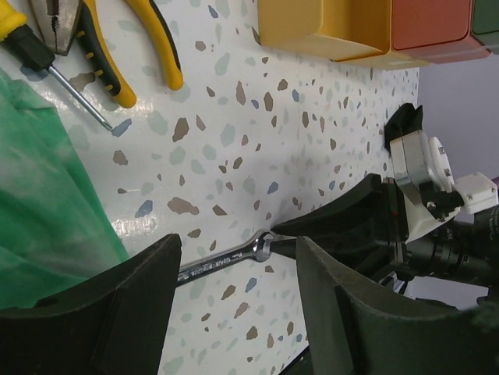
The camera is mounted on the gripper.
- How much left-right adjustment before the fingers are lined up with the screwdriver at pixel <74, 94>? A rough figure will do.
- Left 4 inches.
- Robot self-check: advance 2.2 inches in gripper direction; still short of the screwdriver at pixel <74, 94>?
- Yes.
